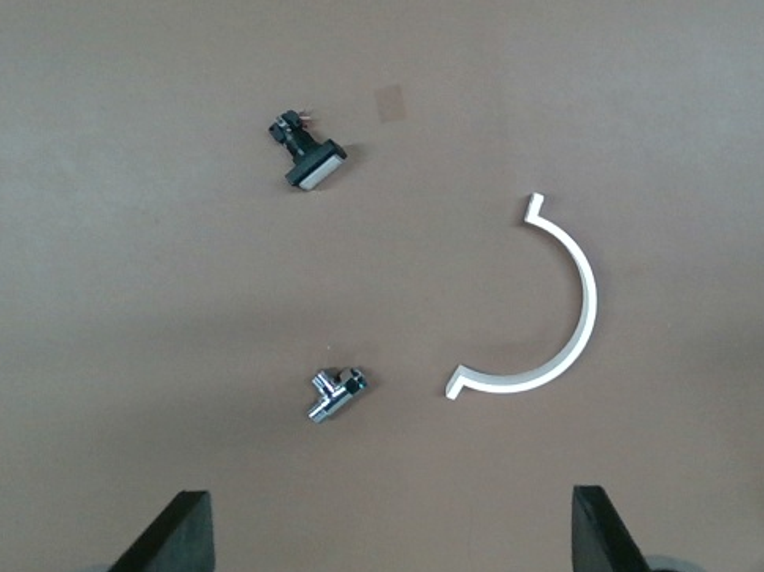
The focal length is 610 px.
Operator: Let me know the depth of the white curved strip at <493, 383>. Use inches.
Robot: Roughly 21.5 inches from the viewpoint.
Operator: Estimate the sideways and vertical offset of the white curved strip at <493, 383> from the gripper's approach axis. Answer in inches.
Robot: You'd move 2.5 inches to the right and 2.8 inches down.
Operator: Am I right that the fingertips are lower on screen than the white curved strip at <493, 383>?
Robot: Yes.
